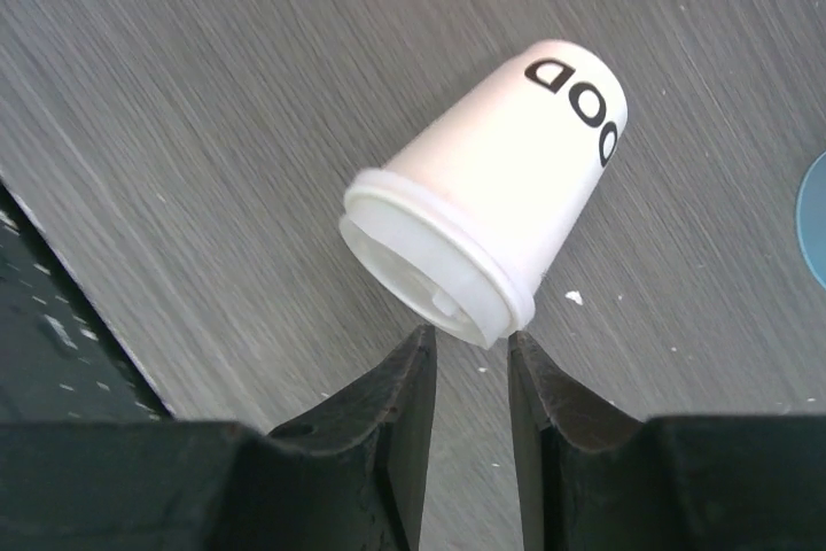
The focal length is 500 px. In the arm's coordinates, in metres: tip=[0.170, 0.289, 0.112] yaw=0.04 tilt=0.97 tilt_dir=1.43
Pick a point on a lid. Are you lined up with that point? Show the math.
Lid: pixel (417, 263)
Spot straight below the gripper: (421, 333)
Gap right in the picture ≈ -0.014 m
Gap up in the picture ≈ 0.026 m
Picture right, in the arm's axes = (cos(yaw), sin(yaw)) = (cos(0.04), sin(0.04)) = (0.999, 0.040)
Picture up, in the arm's axes = (-sin(yaw), cos(yaw)) = (-0.040, 0.999)
Move = gap right × picture right + gap up × picture up = -0.014 × (0.999, 0.040) + 0.026 × (-0.040, 0.999) = (-0.015, 0.025) m
Target = tip + move = (0.170, 0.289) + (-0.015, 0.025) = (0.155, 0.314) m
Length of the move = √((-0.015)² + 0.025²) = 0.029 m
Lined up (within 0.02 m)? 0.029 ≥ 0.02, so no
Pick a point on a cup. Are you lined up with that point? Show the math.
Cup: pixel (457, 220)
Spot straight below the gripper: (421, 333)
Gap right in the picture ≈ -0.001 m
Gap up in the picture ≈ 0.039 m
Picture right, in the arm's axes = (cos(yaw), sin(yaw)) = (cos(0.04), sin(0.04)) = (0.999, 0.040)
Picture up, in the arm's axes = (-sin(yaw), cos(yaw)) = (-0.040, 0.999)
Move = gap right × picture right + gap up × picture up = -0.001 × (0.999, 0.040) + 0.039 × (-0.040, 0.999) = (-0.003, 0.039) m
Target = tip + move = (0.170, 0.289) + (-0.003, 0.039) = (0.167, 0.328) m
Length of the move = √((-0.003)² + 0.039²) = 0.039 m
Lined up (within 0.02 m)? 0.039 ≥ 0.02, so no
